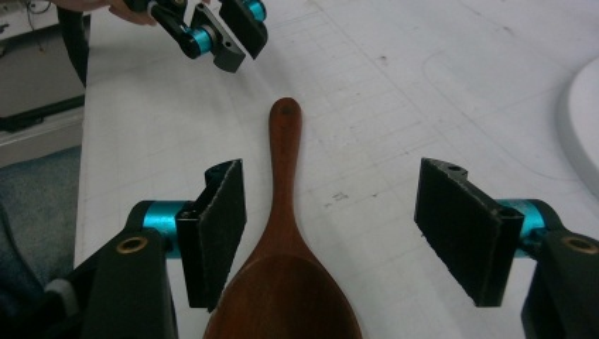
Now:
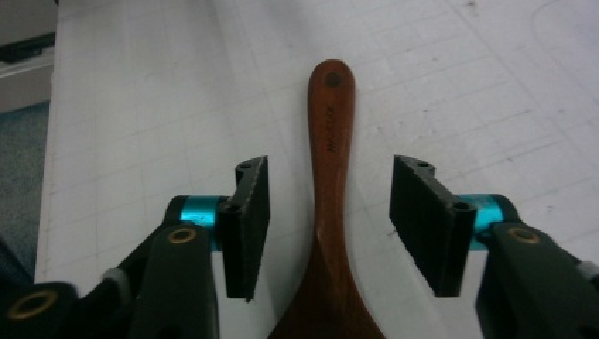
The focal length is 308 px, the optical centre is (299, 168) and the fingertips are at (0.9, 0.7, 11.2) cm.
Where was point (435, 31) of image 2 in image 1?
[359, 76]
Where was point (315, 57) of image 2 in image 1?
[275, 97]
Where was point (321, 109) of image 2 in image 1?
[277, 128]
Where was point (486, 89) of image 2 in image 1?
[392, 110]
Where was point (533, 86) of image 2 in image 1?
[423, 107]
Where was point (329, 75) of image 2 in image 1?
[283, 107]
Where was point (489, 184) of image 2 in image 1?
[392, 169]
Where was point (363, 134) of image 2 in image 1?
[308, 145]
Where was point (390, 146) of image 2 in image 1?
[327, 151]
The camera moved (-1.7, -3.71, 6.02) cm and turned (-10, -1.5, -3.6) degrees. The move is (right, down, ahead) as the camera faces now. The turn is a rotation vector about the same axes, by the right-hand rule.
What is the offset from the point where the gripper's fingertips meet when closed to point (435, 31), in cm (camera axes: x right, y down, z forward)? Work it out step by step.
Match in image 1: (359, 76)
Lens distortion: small
Corrected for the turn = (359, 76) rotated by (10, 1.5, 3.6) degrees = (380, 17)
Disparity in x = 380 − 435 = -55 px
Pixels from centre = 380 − 299 = 81 px
Depth = (focal length × move right − pixels from centre × move ahead) ÷ disparity = (308 × (-1.7) − 81 × 6.02) ÷ (-55) = (-523.6 − 487.62) ÷ (-55) = -1011.22 ÷ (-55) = 18.4 cm
Right of the camera = (x − centre x) × depth ÷ focal length = (435 − 299) × 18.4 ÷ 308 = 8.1 cm
Down from the camera = (y − centre y) × depth ÷ focal length = (31 − 168) × 18.4 ÷ 308 = -8.2 cm
From the fingertips = (right, down, depth) − fingertips = (8.1, -8.2, 18.4) − (0.9, 0.7, 11.2) = (7.2, -8.9, 7.2) cm
Between the fingers? no
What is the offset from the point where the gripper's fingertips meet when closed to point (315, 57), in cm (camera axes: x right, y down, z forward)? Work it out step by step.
Match in image 1: (275, 97)
Lens distortion: small
Corrected for the turn = (275, 97) rotated by (10, 1.5, 3.6) degrees = (288, 36)
Disparity in x = 288 − 315 = -27 px
Pixels from centre = 288 − 299 = -11 px
Depth = (focal length × move right − pixels from centre × move ahead) ÷ disparity = (308 × (-1.7) − (-11) × 6.02) ÷ (-27) = (-523.6 − (-66.22)) ÷ (-27) = -457.38 ÷ (-27) = 16.9 cm
Right of the camera = (x − centre x) × depth ÷ focal length = (315 − 299) × 16.9 ÷ 308 = 0.9 cm
Down from the camera = (y − centre y) × depth ÷ focal length = (57 − 168) × 16.9 ÷ 308 = -6.1 cm
From the fingertips = (right, down, depth) − fingertips = (0.9, -6.1, 16.9) − (0.9, 0.7, 11.2) = (0.0, -6.8, 5.7) cm
Between the fingers? no
